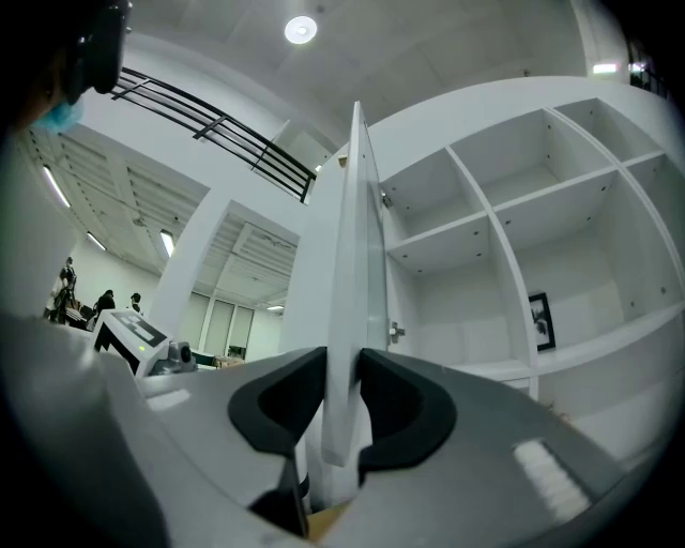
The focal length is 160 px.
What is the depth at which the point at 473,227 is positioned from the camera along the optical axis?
0.309 metres

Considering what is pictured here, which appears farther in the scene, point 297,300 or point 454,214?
point 297,300

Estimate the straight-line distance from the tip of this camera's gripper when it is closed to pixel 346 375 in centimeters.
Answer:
2.2

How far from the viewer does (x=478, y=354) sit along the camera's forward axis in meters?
0.350

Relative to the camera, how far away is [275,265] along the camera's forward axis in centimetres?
263.2

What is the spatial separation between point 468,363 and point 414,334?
186 millimetres

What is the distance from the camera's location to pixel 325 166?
2.025m

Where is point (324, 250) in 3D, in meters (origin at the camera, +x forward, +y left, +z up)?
(1.203, 0.146, 0.144)

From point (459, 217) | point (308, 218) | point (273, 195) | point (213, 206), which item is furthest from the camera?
point (308, 218)

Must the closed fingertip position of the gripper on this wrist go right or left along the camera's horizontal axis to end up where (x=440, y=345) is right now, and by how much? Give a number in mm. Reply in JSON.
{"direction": "right", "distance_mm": 313}

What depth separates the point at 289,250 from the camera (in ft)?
7.593

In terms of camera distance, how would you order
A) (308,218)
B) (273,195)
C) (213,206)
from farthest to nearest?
(308,218) → (273,195) → (213,206)

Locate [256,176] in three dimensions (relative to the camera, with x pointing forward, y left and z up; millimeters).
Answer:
(1365, 882, 944)

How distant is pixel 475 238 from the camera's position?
34.0 cm

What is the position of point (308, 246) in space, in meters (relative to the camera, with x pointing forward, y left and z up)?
(1.433, 0.322, 0.212)

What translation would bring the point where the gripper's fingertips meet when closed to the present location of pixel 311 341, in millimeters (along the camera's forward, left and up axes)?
(827, 192, -392)

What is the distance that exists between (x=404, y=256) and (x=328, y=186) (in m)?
1.536

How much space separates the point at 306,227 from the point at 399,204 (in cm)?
120.6

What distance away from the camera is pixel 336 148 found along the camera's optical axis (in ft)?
9.541

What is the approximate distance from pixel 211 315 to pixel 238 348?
1594 millimetres

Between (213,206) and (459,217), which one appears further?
(213,206)

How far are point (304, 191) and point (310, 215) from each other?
650 mm

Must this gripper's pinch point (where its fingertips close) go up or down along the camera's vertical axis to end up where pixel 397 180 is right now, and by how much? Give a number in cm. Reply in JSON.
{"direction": "up", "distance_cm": 39.3}

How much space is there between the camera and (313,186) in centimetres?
225.2

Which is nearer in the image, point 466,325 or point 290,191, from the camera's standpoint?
point 466,325

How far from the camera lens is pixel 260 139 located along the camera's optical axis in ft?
5.547

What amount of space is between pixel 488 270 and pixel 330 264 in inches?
34.38
